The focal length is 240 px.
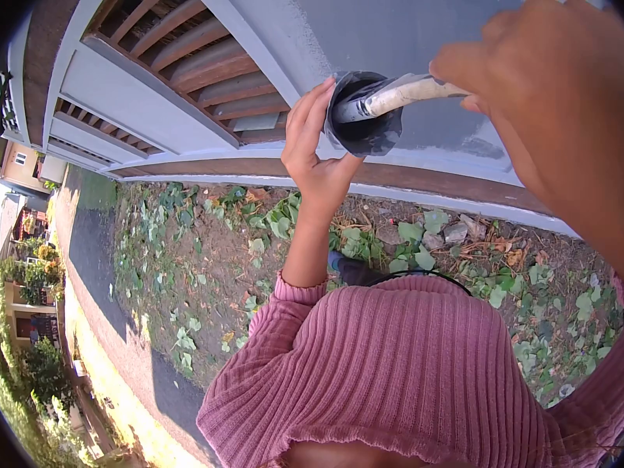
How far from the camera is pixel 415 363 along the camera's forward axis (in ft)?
0.538

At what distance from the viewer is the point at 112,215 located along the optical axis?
2408mm

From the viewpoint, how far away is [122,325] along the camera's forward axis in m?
2.081

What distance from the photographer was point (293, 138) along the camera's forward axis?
19.7 centimetres

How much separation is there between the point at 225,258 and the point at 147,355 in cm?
157.8

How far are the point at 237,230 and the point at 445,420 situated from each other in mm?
1594

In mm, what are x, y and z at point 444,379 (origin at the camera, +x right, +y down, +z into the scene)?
(103, 115, 142)

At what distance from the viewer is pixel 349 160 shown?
8.37 inches

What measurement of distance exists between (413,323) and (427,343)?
26 millimetres

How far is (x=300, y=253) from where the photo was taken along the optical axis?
296 mm

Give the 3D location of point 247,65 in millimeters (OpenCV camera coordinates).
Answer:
(-159, -398, 450)

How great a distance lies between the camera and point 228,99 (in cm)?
62.0

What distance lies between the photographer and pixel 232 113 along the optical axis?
2.342 ft

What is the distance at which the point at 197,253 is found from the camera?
1711mm

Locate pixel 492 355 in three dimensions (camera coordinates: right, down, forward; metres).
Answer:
(0.158, 0.108, 0.146)
